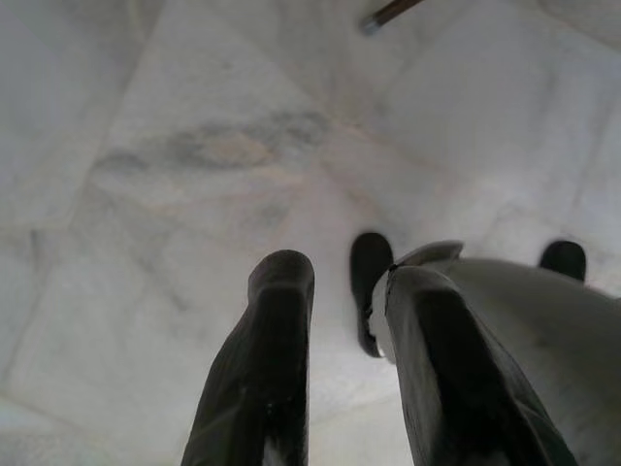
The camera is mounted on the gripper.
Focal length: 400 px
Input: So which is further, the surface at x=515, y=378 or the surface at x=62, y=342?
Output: the surface at x=62, y=342
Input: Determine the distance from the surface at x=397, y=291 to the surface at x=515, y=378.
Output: approx. 0.031 m
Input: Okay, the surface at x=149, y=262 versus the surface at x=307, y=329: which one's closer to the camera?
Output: the surface at x=307, y=329
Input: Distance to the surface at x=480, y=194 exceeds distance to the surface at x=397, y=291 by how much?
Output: approx. 0.518 m
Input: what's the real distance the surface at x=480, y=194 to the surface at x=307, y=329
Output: approx. 0.601 m
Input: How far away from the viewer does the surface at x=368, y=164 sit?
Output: approx. 0.609 m
